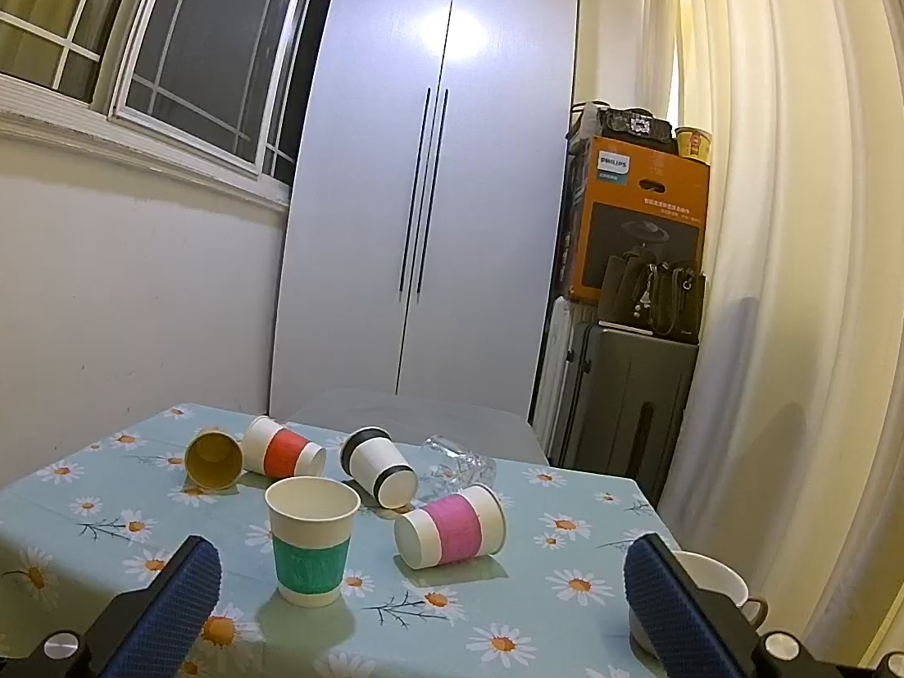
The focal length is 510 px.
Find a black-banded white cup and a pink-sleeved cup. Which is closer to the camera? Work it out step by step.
Black-banded white cup: pixel (380, 468), depth ≈ 57.3 cm
Pink-sleeved cup: pixel (452, 525), depth ≈ 45.6 cm
Compare the depths: 45.6 < 57.3
Closer to the camera: pink-sleeved cup
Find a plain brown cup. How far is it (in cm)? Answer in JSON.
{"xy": [214, 458], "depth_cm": 56.6}
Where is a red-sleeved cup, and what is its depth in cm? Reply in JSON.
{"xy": [286, 448], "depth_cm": 58.6}
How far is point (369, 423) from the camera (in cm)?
101.2
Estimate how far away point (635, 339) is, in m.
1.25
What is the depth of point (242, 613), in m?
0.35
